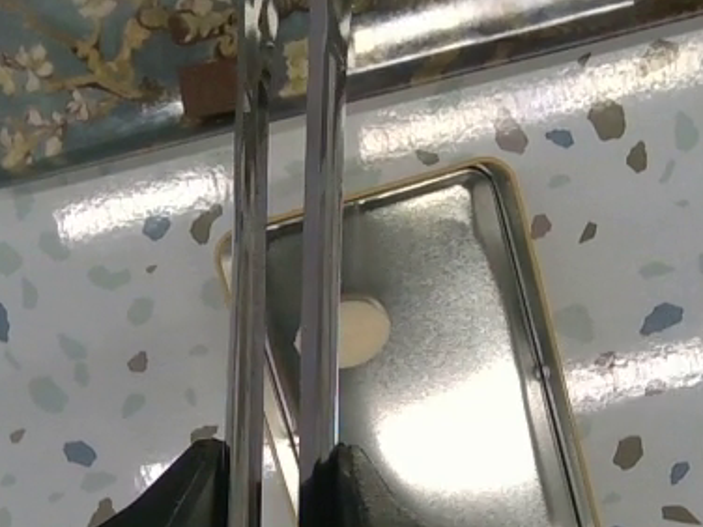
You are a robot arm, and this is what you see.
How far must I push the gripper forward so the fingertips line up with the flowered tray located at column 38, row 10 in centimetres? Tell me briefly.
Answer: 22.9 cm from the fingertips.
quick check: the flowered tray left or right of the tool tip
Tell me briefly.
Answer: Left, that's it.
